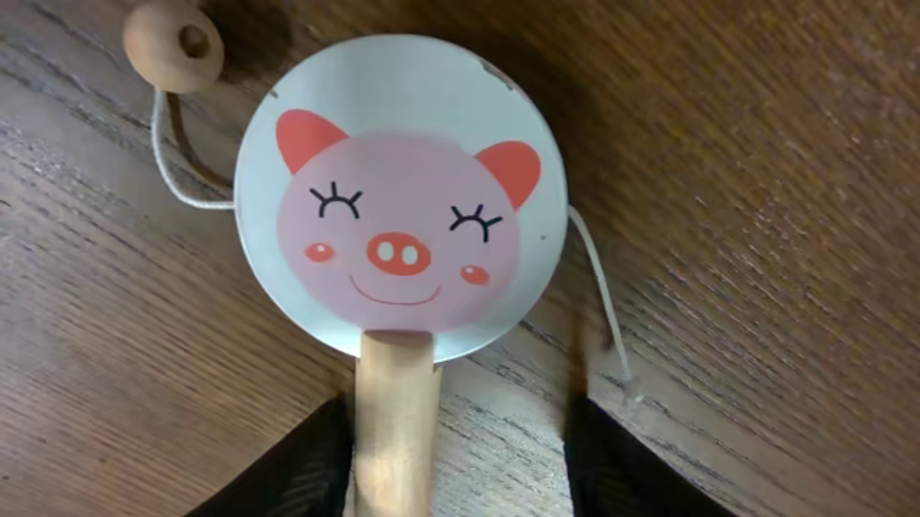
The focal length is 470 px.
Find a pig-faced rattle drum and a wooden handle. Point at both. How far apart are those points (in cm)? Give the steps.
Pig-faced rattle drum: at (400, 203), depth ≈ 6.8 cm
Wooden handle: at (397, 389), depth ≈ 7.7 cm
Offset across the image ≈ 3.0 cm
Depth offset = 7.7 - 6.8 = 0.9 cm
Total distance = sqrt(offset across the image^2 + depth offset^2) = sqrt(3.0^2 + 0.9^2) = 3.1 cm
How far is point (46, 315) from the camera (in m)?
0.087
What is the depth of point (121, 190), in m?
0.078
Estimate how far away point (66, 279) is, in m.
0.084
